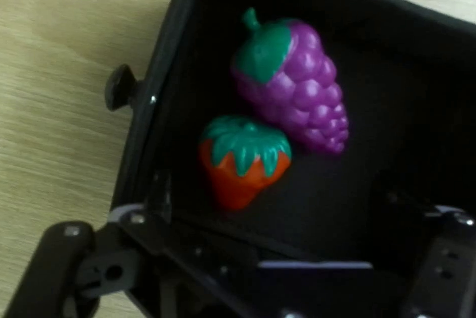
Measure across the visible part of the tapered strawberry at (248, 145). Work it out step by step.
Actual span ~ 3.9 cm
Edges: (210, 178), (271, 127)
Apparent span = sqrt((271 - 210)**2 + (178 - 127)**2) = 80 px
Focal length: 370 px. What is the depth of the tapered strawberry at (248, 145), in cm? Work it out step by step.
Depth = focal length * actual span / apparent span = 370 * 3.9 / 80 = 18.0 cm
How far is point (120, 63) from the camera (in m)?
0.21
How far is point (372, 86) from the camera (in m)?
0.21
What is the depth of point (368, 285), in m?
0.09
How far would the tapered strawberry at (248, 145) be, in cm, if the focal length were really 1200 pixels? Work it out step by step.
Depth = focal length * actual span / apparent span = 1200 * 3.9 / 80 = 58.5 cm
